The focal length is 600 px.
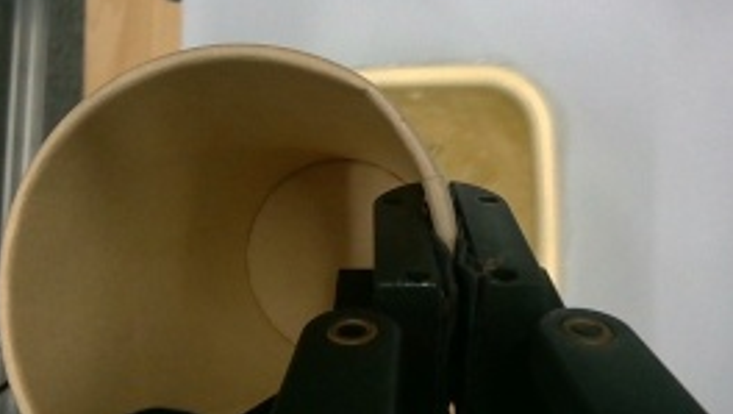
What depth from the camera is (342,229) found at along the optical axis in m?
0.182

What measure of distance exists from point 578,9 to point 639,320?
191 millimetres

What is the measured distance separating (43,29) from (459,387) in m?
1.450

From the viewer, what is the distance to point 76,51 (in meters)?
1.265

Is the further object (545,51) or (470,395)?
(545,51)

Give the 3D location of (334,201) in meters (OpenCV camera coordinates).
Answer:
(-0.009, -0.002, 0.181)

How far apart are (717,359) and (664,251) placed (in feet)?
0.220

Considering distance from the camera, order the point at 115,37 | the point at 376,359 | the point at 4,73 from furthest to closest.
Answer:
the point at 4,73 > the point at 115,37 > the point at 376,359

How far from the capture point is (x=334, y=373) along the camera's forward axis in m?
0.066

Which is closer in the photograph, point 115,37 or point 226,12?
point 226,12

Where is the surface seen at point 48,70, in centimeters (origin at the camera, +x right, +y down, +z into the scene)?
(-66.8, -28.6, 127.9)

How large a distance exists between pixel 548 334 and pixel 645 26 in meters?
0.342

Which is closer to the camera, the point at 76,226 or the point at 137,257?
the point at 76,226

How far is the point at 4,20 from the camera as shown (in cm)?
131.8

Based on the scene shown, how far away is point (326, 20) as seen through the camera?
40.9 centimetres

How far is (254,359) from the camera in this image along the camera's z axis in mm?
170

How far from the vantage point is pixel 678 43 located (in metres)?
0.351

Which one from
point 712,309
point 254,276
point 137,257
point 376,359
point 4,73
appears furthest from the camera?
point 4,73

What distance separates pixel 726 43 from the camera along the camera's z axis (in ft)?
1.132

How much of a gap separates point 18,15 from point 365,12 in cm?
120.8

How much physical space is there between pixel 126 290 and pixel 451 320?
8.1 cm

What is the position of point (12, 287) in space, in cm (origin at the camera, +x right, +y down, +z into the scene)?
(-5.7, 1.3, 9.7)

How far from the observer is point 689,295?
1.118 feet
